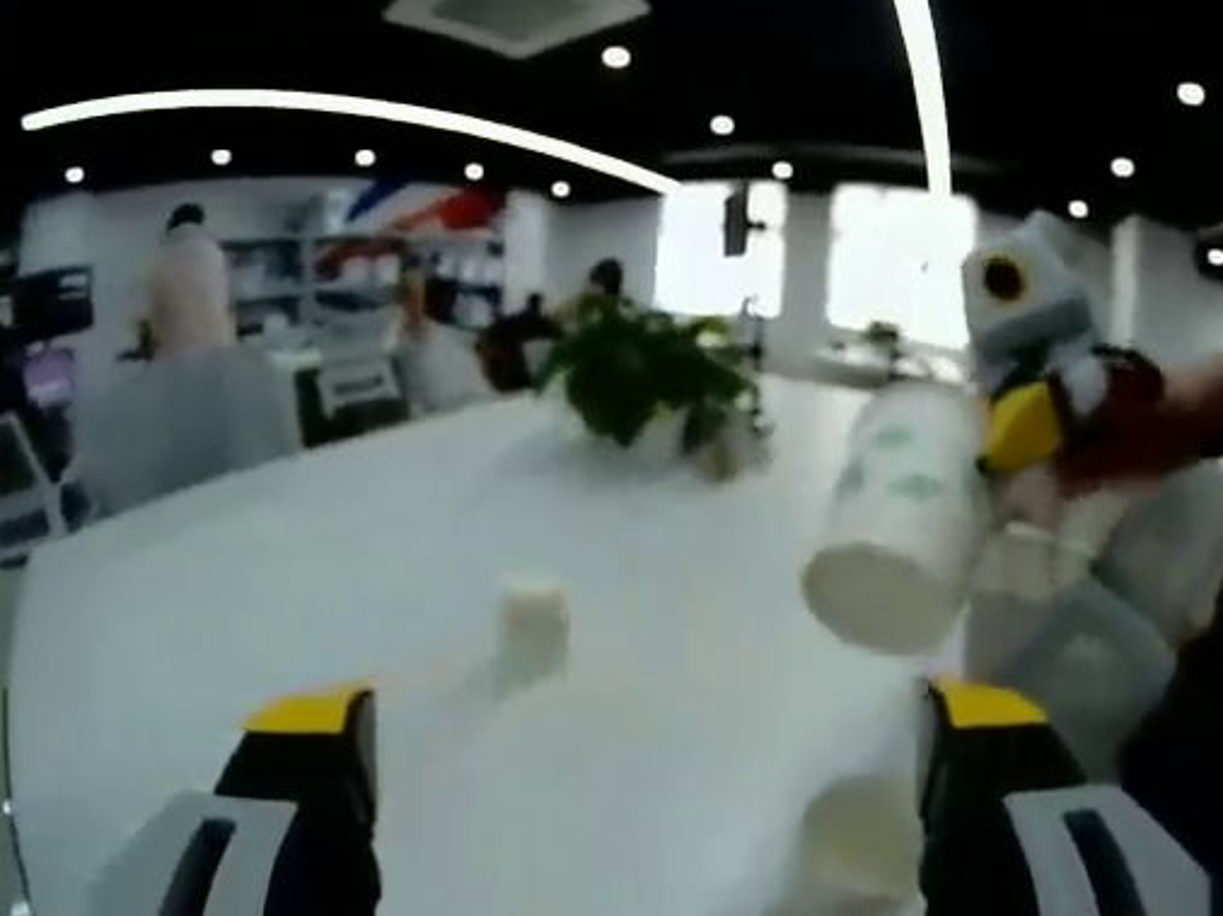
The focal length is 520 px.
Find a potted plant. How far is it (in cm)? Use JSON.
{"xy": [636, 368], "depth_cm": 79.1}
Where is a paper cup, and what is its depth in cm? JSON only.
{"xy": [888, 574], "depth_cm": 13.4}
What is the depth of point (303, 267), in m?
3.916
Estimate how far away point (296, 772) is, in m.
0.063
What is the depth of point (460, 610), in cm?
49.6
